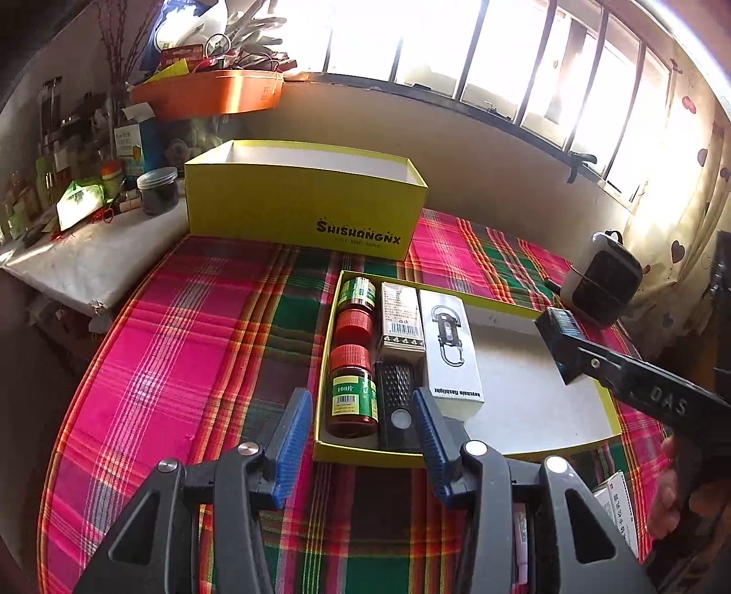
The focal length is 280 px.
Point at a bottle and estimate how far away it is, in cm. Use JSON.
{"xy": [351, 415], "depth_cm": 14.9}
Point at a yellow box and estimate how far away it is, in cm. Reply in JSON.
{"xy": [325, 197], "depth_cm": 26.7}
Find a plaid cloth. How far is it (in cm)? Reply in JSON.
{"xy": [211, 345], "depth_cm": 19.7}
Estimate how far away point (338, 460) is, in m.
0.151
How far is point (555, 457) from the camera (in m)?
0.063
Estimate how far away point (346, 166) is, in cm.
36.0
